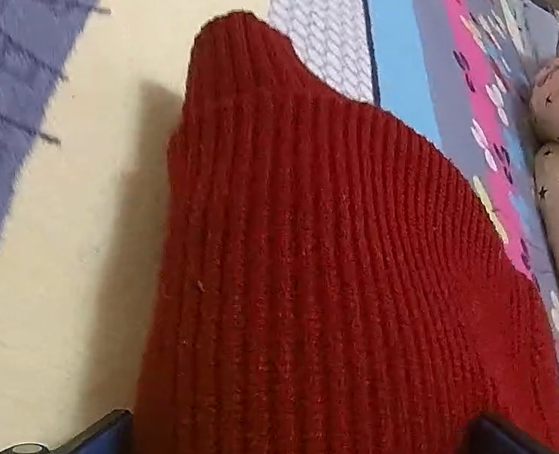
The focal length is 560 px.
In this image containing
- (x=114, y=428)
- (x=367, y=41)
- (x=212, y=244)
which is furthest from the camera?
(x=367, y=41)

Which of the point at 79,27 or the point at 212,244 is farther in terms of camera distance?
the point at 79,27

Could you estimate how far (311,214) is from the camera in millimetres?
159

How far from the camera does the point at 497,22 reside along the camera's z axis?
3.670 feet

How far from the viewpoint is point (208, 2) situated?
290 mm

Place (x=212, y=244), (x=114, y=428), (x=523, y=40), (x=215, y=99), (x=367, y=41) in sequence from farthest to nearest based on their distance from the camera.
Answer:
(x=523, y=40)
(x=367, y=41)
(x=215, y=99)
(x=212, y=244)
(x=114, y=428)

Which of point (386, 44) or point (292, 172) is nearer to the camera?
point (292, 172)

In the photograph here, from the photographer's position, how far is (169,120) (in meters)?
0.233

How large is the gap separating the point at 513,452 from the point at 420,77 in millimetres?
466

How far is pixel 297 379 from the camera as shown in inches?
5.13

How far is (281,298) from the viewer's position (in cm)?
14.2

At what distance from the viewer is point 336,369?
13.3 centimetres

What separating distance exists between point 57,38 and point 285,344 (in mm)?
153

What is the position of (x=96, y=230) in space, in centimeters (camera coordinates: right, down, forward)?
(-6.2, 0.0, 18.5)

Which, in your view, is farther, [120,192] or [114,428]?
[120,192]

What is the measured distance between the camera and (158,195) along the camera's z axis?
212 millimetres

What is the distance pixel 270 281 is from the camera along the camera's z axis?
14.6cm

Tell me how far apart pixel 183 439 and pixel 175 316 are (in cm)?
3.3

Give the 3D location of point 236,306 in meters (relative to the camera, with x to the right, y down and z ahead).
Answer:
(-0.011, 0.020, 0.141)

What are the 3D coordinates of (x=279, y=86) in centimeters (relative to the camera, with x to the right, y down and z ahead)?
(0.0, -4.8, 18.9)

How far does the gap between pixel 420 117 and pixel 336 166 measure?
33.3 cm

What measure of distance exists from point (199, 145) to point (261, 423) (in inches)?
3.66

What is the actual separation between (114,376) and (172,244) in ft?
0.158
